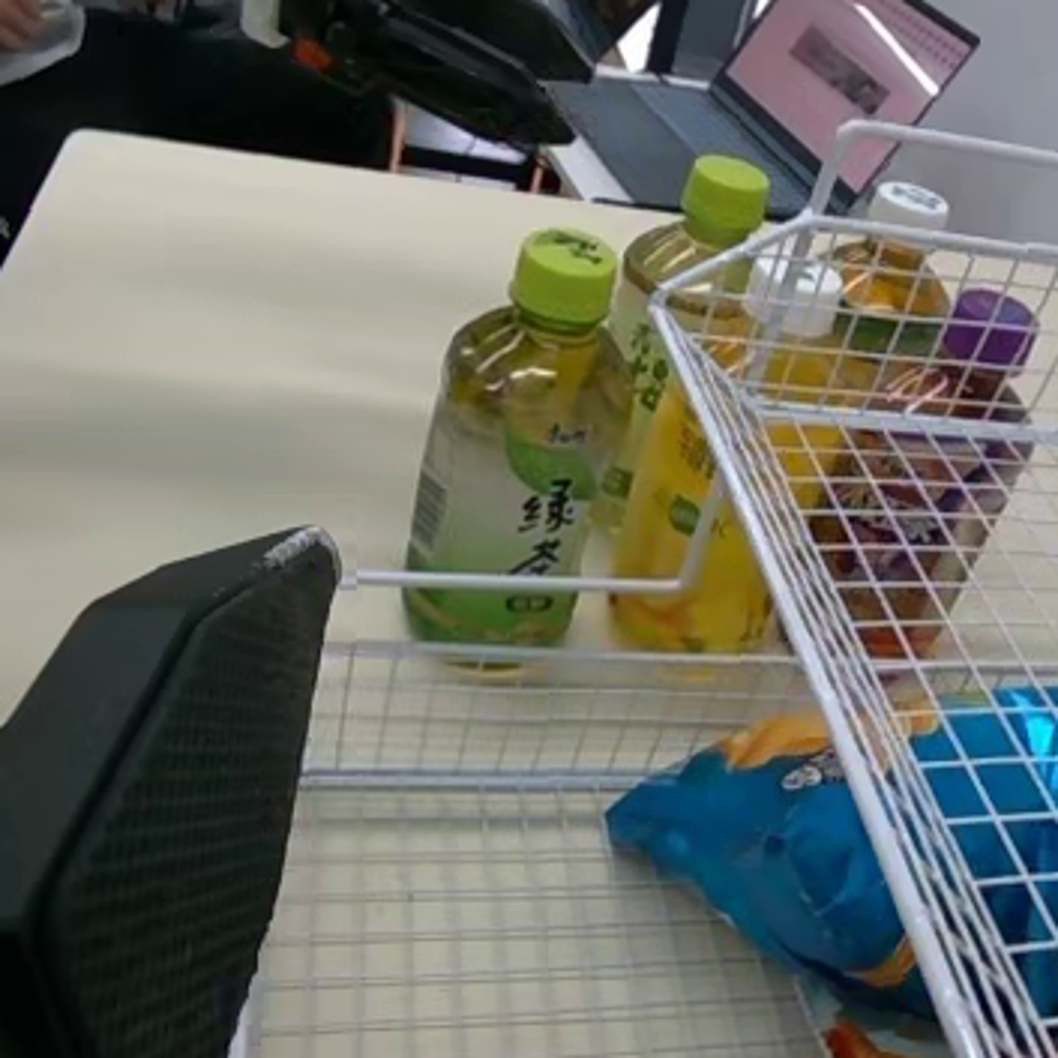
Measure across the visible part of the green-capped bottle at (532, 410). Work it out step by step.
True span ≈ 13.7 cm
Edge pixels: (480, 644), (572, 231)
Span in pixels = √((572 − 480)² + (644 − 231)²) = 423 px
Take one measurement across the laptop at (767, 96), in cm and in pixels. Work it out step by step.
True span ≈ 35.4 cm
Edge pixels: (619, 180), (927, 7)
Span in pixels = √((927 − 619)² + (180 − 7)²) = 353 px
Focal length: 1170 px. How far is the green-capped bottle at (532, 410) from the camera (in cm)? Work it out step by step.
Distance from the camera = focal length × true span / span in pixels = 1170 × 13.7 / 423 = 37.9 cm
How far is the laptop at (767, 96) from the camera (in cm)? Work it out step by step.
Distance from the camera = focal length × true span / span in pixels = 1170 × 35.4 / 353 = 117.3 cm
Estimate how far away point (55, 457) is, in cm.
43.3
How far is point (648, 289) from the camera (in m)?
0.42
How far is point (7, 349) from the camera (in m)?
0.48
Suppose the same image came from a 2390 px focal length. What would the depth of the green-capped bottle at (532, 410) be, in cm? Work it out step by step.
Distance from the camera = focal length × true span / span in pixels = 2390 × 13.7 / 423 = 77.4 cm
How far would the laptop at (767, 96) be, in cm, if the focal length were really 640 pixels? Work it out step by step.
Distance from the camera = focal length × true span / span in pixels = 640 × 35.4 / 353 = 64.2 cm
